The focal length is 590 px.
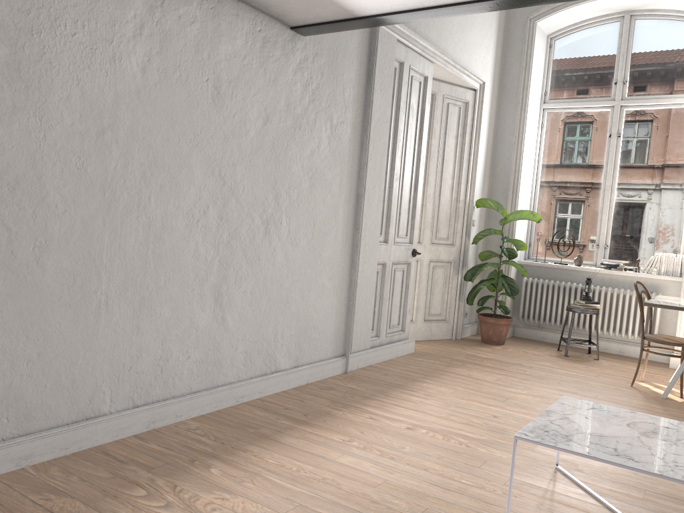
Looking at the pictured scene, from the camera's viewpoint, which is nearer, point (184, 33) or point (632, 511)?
point (632, 511)

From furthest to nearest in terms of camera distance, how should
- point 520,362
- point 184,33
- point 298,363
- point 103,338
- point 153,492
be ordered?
point 520,362 → point 298,363 → point 184,33 → point 103,338 → point 153,492

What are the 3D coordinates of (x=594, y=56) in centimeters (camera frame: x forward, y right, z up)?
(705, 301, 244)

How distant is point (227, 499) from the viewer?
99.4 inches

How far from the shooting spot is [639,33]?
267 inches

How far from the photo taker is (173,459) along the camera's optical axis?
2.88 m

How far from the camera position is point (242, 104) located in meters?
3.60

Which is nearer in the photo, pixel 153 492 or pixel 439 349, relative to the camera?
pixel 153 492

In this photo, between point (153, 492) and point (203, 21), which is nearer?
point (153, 492)

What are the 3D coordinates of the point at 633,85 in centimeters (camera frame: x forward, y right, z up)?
(682, 336, 202)

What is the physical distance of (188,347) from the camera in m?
3.44

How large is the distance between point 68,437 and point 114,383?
0.33 meters

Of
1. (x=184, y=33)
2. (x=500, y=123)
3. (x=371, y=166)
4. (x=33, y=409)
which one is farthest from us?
(x=500, y=123)

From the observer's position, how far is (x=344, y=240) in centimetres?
469

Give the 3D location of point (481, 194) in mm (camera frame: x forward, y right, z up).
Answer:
(7022, 1651, 801)

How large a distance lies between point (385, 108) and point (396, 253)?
4.30ft

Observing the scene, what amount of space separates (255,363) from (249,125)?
60.9 inches

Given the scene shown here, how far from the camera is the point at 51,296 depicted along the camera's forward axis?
2.71 metres

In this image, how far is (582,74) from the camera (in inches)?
281

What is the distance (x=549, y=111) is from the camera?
24.0ft

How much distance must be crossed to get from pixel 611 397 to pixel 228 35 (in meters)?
3.95

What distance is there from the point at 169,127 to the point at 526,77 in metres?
5.13

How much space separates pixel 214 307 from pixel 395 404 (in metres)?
1.44
